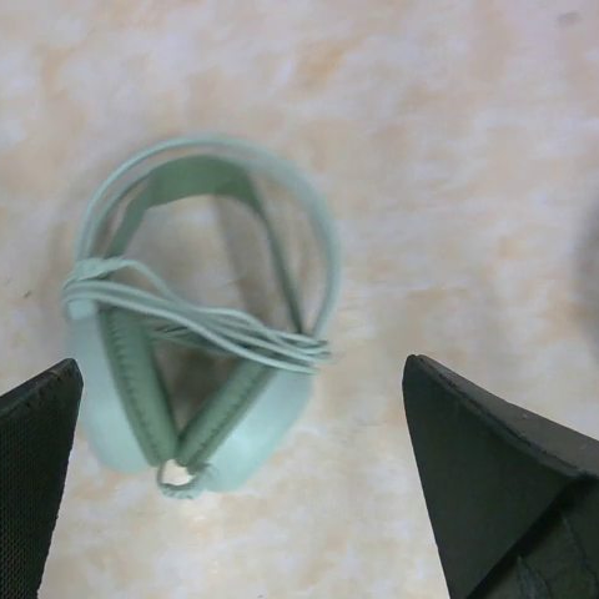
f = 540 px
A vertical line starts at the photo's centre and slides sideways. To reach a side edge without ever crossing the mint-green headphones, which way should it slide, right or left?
right
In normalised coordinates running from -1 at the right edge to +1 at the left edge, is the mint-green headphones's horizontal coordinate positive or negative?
positive
